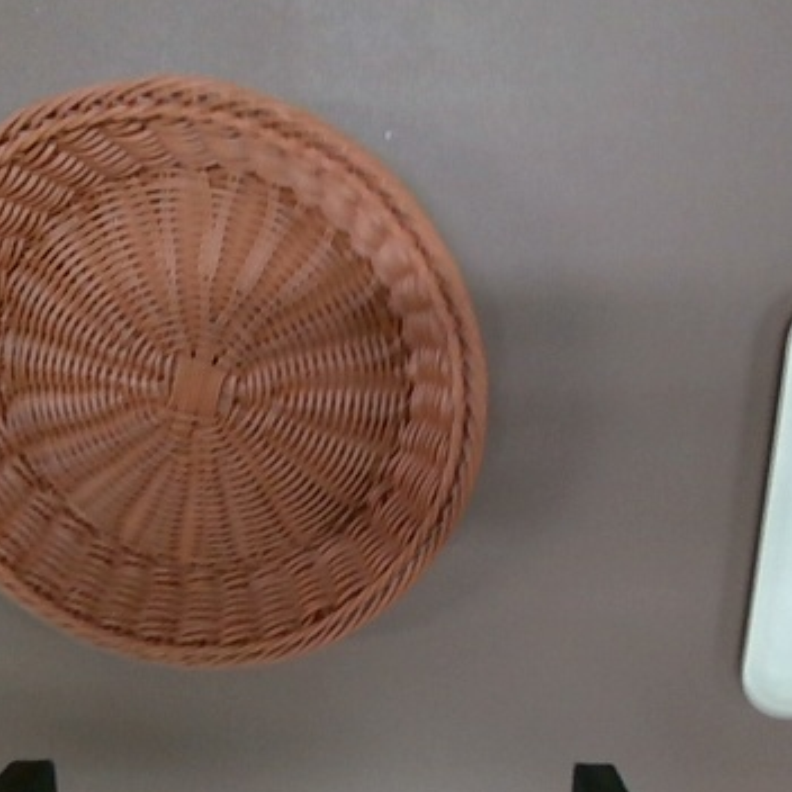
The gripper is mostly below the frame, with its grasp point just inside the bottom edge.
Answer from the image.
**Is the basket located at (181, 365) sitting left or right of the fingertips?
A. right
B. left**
B

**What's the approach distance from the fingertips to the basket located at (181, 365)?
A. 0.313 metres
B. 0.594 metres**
A

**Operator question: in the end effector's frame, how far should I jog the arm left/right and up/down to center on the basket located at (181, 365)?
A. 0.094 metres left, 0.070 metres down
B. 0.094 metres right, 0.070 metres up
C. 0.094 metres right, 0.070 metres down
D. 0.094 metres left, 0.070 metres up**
D

